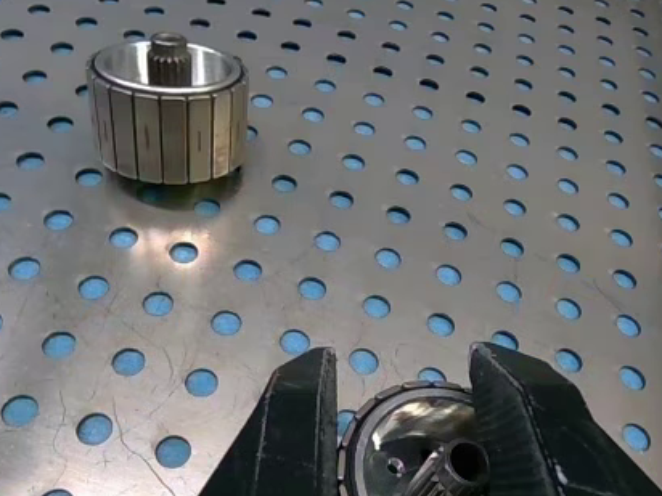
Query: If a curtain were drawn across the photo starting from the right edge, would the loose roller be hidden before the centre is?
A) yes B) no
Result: B)
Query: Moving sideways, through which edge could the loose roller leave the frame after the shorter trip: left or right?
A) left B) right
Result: A)
